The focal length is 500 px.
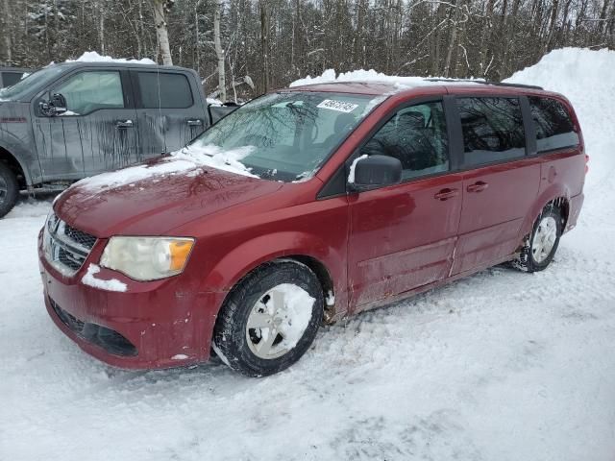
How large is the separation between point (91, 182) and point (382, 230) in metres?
1.95

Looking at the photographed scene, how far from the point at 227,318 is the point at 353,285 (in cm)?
92

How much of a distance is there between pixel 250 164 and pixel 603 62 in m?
11.6

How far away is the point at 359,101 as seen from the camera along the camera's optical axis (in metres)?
3.53

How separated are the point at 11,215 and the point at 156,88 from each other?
99.7 inches

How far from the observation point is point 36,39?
3322 centimetres

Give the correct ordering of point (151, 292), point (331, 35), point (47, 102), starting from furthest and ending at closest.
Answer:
1. point (331, 35)
2. point (47, 102)
3. point (151, 292)

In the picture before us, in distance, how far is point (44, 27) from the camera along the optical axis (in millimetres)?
34562

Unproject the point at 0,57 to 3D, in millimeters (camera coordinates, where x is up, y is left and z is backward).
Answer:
(9592, 16979, -27781)

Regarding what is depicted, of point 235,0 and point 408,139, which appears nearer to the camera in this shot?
point 408,139

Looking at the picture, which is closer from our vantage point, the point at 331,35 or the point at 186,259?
the point at 186,259

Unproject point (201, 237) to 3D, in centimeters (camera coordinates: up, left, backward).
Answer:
(-4, 55, -259)

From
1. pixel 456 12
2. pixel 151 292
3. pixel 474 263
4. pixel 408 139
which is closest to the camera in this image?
pixel 151 292

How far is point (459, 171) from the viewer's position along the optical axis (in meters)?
3.81

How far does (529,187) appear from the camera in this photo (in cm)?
447

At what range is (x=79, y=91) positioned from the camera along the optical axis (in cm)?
645

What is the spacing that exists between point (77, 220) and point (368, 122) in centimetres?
187

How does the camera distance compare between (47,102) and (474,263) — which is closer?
(474,263)

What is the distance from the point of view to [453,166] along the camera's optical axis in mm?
3771

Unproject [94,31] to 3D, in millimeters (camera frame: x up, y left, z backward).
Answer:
(13396, 14300, -33750)

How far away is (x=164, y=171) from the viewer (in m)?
3.34

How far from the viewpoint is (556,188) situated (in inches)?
190

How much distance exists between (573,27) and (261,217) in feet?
86.9
